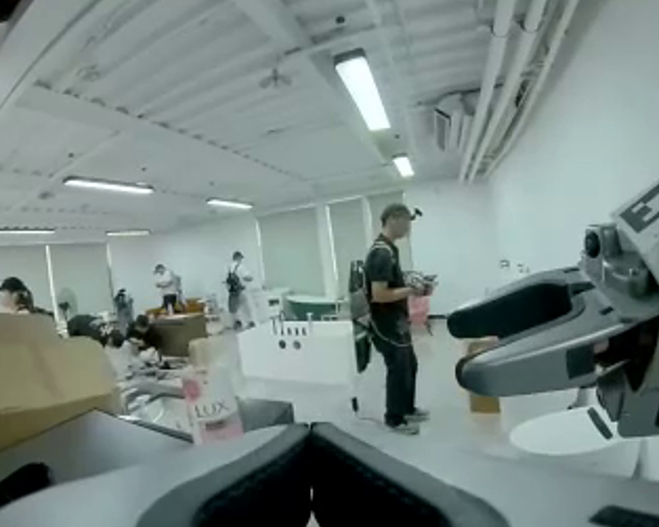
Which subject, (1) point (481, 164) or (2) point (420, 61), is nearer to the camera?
(2) point (420, 61)

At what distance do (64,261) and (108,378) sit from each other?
4601 mm

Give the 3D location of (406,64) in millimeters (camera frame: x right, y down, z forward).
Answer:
(621, -1560, 2239)

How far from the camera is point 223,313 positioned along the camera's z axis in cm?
501.0

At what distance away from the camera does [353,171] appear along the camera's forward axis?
492.9 cm

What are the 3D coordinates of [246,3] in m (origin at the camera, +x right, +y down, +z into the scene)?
(-0.364, -1.239, 1.219)

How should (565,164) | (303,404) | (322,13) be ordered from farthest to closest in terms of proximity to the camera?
(303,404), (565,164), (322,13)

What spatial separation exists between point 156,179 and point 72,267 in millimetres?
2081

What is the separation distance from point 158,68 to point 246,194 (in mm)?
3092

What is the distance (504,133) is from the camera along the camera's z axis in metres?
3.24

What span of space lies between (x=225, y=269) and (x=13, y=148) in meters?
3.48

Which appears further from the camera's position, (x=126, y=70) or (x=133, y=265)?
(x=133, y=265)

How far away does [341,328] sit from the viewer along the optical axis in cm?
346.9

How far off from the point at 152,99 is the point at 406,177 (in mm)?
3699

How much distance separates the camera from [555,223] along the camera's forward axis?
238.2 centimetres

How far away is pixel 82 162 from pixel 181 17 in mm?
2452

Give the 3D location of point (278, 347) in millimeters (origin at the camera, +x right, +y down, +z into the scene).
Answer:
(-616, 1023, 3707)

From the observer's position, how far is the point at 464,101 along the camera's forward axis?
2.74 m

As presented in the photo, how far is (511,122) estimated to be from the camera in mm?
2912

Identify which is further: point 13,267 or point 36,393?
point 13,267

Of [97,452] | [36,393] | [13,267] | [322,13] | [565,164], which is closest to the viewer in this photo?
[97,452]

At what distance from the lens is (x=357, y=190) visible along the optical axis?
4860mm

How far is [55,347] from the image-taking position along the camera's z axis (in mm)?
828
